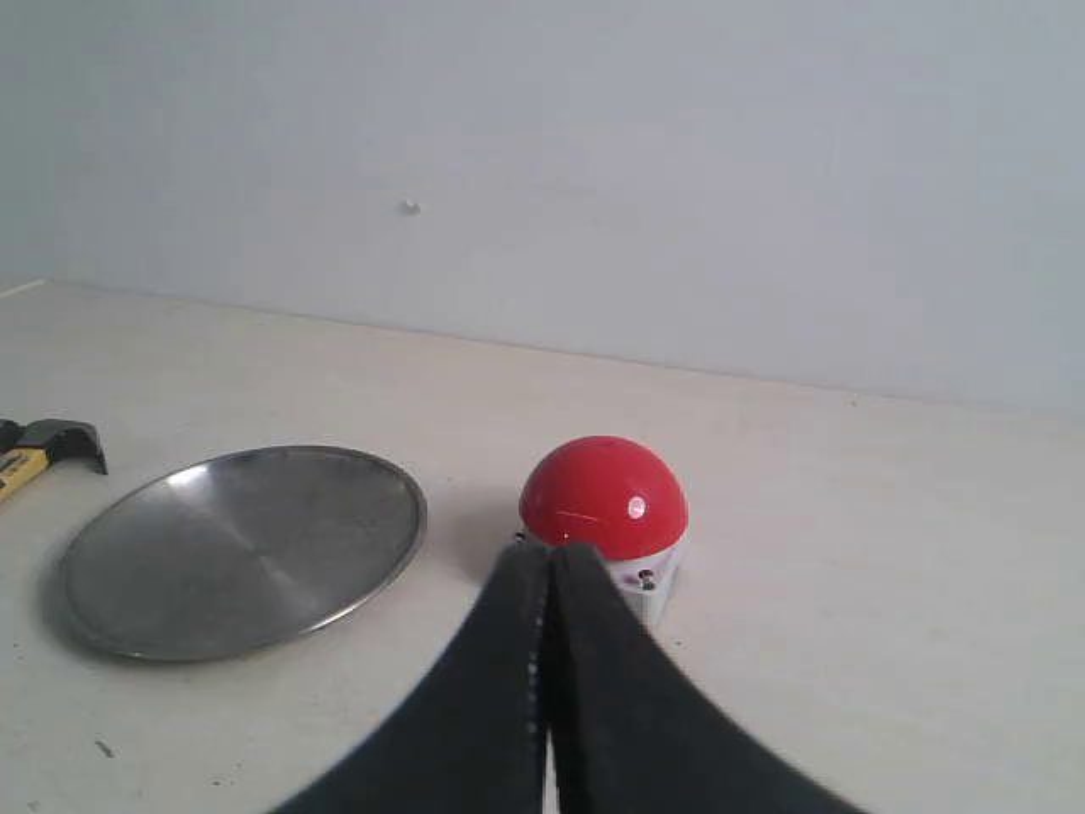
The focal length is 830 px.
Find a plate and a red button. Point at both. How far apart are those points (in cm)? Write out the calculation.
Plate: pixel (238, 545), depth ≈ 50.3 cm
Red button: pixel (600, 496), depth ≈ 42.8 cm
Difference in the image plane ≈ 21.6 cm
Depth difference = 50.3 - 42.8 = 7.5 cm
Distance = sqrt(difference in the image plane^2 + depth difference^2) = sqrt(21.6^2 + 7.5^2) = 22.9 cm
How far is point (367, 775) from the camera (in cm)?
6.5
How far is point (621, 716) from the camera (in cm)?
7.4
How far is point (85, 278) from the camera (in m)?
0.976
